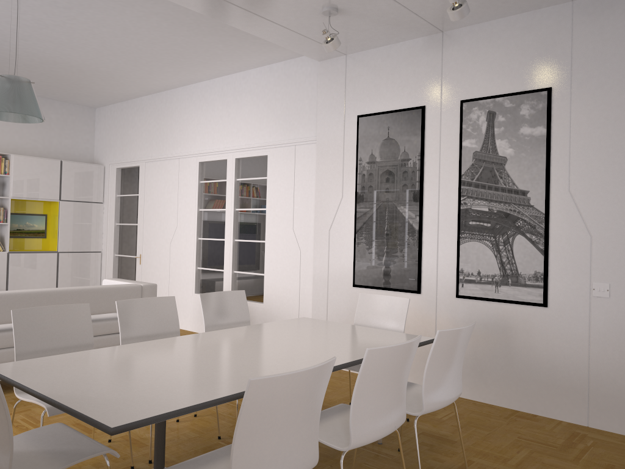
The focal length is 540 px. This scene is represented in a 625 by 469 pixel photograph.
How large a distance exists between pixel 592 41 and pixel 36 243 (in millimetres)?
8156

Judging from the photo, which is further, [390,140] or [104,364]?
[390,140]

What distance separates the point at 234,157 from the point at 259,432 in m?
5.49

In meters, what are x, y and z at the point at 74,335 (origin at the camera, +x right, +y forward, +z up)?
(-1.49, 3.40, -0.71)

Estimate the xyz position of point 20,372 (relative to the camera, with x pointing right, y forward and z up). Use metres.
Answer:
(-1.39, 2.58, -0.71)

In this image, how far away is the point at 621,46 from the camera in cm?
407

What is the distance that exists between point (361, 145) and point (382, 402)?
11.3 feet

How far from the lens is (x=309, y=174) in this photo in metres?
6.26

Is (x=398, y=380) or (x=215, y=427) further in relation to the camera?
(x=215, y=427)

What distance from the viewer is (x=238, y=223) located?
708 centimetres

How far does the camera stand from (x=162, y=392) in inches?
91.5

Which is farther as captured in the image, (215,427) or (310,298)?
(310,298)

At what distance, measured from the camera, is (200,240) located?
7578mm

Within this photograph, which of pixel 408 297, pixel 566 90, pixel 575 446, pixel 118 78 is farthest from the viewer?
pixel 118 78

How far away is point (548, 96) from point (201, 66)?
14.0 feet

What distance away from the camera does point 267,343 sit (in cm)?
340

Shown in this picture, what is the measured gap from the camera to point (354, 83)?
18.6ft

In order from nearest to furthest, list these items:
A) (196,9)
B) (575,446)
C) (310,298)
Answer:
(575,446)
(196,9)
(310,298)

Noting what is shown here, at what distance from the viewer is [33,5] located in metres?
5.11

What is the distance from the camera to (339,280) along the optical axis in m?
5.72

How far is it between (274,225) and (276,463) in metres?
4.68

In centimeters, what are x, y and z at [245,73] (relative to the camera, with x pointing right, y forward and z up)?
(-88, 702, 194)

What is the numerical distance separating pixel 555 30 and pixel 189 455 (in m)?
4.20
